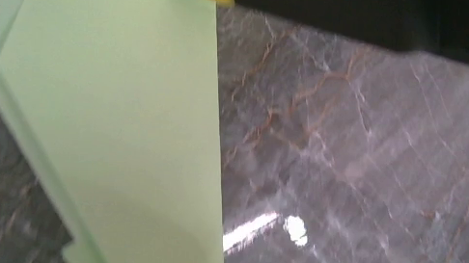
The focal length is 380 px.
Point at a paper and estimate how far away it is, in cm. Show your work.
Position in the image: (108, 59)
Opposite edges: (36, 141), (219, 135)
Size in the image = √((219 - 36)² + (141 - 135)²) = 183 px
Actual size ≈ 4.4 cm
Depth = focal length · actual size / size in the image = 380 · 4.4 / 183 = 9.1 cm
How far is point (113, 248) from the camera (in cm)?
9.6
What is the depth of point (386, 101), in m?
0.145
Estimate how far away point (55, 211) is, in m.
0.088
